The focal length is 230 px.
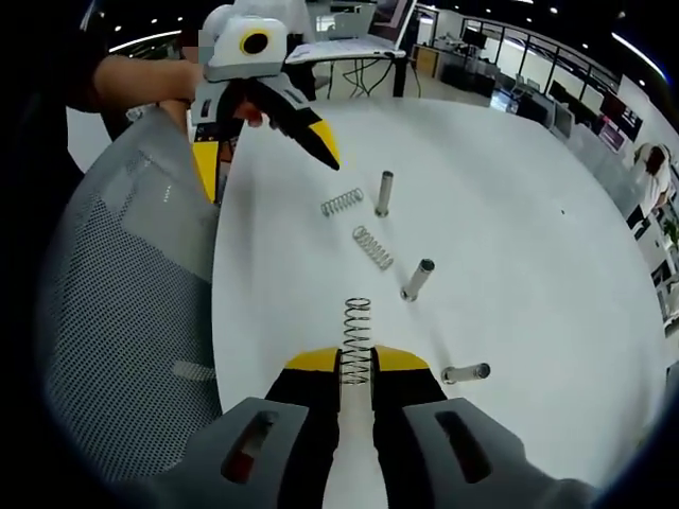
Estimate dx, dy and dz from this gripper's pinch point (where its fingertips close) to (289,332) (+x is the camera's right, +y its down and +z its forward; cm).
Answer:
(-5.8, 1.0, 5.9)

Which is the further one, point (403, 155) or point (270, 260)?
point (403, 155)

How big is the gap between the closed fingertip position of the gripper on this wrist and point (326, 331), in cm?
6.7

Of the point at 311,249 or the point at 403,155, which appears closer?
the point at 311,249

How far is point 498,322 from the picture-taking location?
0.615 feet

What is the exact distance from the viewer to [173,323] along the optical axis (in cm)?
16.5

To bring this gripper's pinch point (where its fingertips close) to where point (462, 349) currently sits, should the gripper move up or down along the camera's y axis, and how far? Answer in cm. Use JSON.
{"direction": "down", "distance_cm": 2.9}

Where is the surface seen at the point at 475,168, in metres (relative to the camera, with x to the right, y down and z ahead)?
(0.226, -0.149, 0.338)

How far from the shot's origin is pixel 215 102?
0.421 feet

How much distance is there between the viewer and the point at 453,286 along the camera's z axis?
21.2 cm

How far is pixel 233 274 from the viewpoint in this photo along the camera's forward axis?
21.5 cm

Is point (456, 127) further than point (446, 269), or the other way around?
point (456, 127)

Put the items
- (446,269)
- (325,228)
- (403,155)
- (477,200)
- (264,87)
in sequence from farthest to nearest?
(403,155), (477,200), (325,228), (446,269), (264,87)

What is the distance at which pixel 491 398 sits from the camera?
0.475 feet

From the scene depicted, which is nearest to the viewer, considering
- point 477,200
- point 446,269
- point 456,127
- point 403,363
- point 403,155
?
point 403,363

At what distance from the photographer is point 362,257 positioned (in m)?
0.230

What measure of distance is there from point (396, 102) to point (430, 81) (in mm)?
4389

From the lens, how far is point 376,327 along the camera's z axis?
0.622ft

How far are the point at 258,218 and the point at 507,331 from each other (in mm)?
313

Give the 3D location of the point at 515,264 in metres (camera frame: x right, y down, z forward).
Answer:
(0.208, 0.017, 0.227)

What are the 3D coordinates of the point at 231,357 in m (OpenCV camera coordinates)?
(-0.107, 0.097, 0.167)

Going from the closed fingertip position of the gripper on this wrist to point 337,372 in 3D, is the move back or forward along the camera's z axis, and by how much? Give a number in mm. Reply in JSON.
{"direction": "back", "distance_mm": 41}

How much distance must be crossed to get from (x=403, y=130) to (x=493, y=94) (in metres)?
4.870

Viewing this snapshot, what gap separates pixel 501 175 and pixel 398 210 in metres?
0.251

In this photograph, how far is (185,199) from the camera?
22.6 centimetres

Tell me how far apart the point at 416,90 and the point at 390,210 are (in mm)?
3474

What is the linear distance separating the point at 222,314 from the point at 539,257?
15.76 inches
